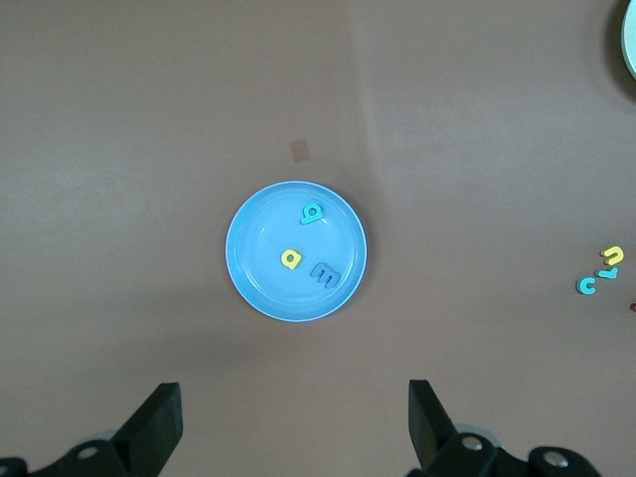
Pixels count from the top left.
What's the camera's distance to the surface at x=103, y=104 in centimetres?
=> 54.8cm
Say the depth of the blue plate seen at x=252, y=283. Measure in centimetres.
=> 55.7cm
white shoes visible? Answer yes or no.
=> no
